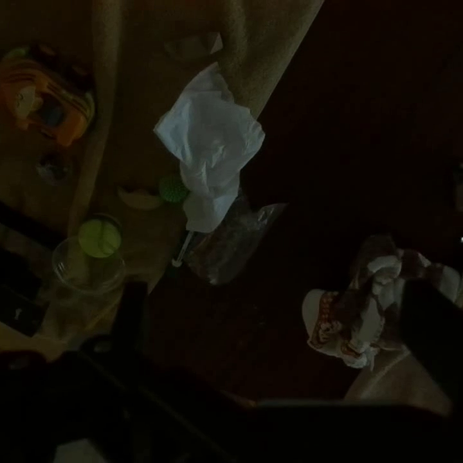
| distance camera to the white crumpled sheet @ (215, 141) | 570 millimetres |
| the yellow-green ball @ (99, 237) - width | 60 millimetres |
| viewer distance to the green spiky ball @ (173, 188) | 631 millimetres |
| range to the yellow-green ball @ (99, 237) | 647 millimetres |
| distance from the green spiky ball @ (173, 188) to the orange toy @ (44, 97) | 196 millimetres |
